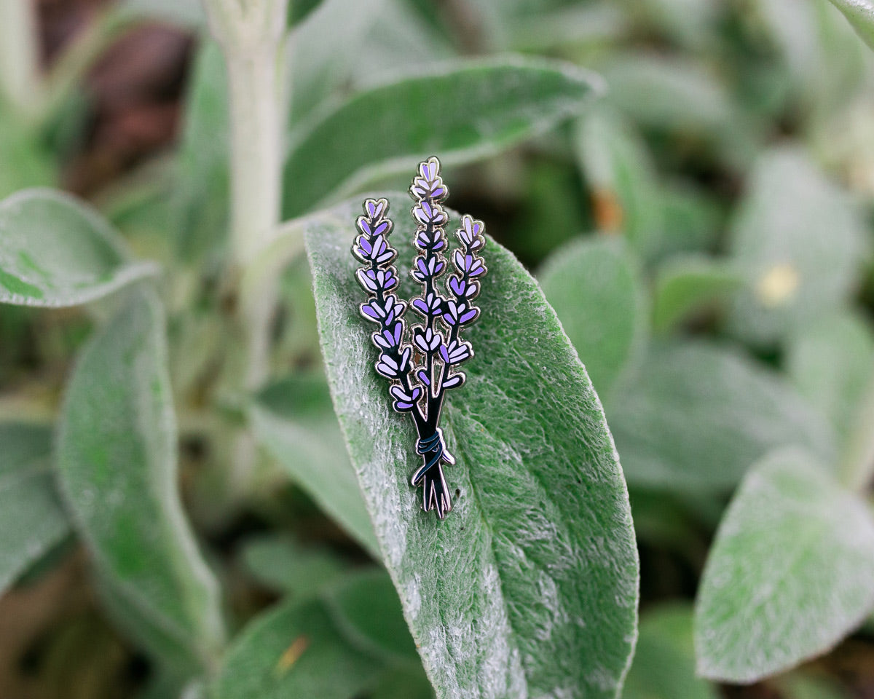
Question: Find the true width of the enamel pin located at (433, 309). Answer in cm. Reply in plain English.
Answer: Just about 1.4 centimetres.

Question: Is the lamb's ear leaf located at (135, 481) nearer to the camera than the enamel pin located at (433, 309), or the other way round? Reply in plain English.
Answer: The enamel pin sits closer.

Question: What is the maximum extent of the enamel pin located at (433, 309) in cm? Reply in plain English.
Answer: That's around 4.4 centimetres.

